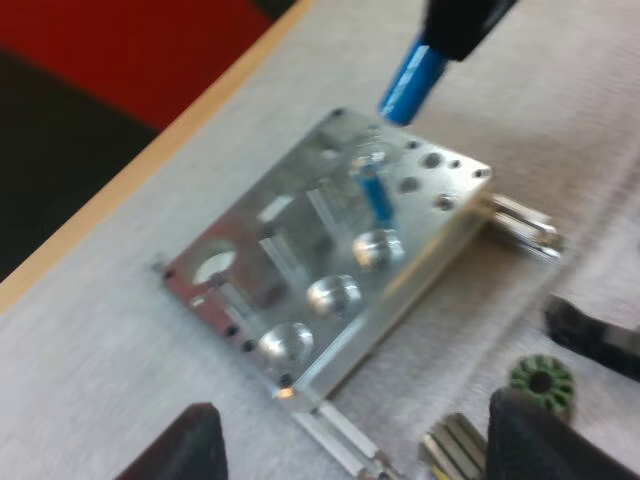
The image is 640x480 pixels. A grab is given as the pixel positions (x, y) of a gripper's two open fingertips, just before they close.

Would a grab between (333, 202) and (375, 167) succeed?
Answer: No

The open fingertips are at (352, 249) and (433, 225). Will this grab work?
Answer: No

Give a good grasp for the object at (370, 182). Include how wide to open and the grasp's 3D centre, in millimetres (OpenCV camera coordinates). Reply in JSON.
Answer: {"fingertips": [[354, 208], [401, 190]], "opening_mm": 38, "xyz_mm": [35, -39, 463]}

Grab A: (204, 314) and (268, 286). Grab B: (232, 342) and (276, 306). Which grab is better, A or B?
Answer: A

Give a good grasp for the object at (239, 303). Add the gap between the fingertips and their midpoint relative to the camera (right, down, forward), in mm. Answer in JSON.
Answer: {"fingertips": [[214, 305], [260, 296]], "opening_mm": 37, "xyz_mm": [-71, 37, 452]}

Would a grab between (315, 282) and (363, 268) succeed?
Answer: No

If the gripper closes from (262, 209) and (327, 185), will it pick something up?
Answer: No

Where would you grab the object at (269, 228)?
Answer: [[262, 255], [306, 244]]

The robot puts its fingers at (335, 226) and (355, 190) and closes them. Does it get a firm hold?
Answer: No

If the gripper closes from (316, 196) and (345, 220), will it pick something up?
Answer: Yes

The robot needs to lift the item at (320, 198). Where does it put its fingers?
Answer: [[302, 207], [356, 209]]

